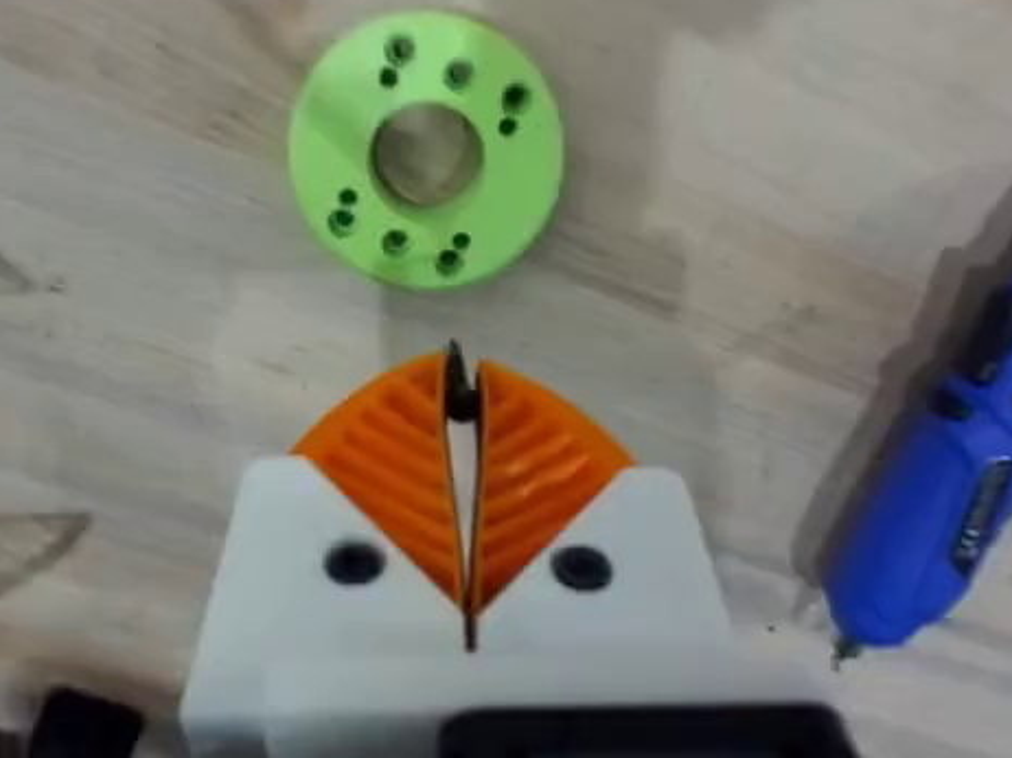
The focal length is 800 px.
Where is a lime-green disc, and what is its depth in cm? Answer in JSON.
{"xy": [423, 58], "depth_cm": 24.1}
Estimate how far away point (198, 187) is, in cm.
27.8
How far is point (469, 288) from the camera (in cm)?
29.5
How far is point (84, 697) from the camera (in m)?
0.38
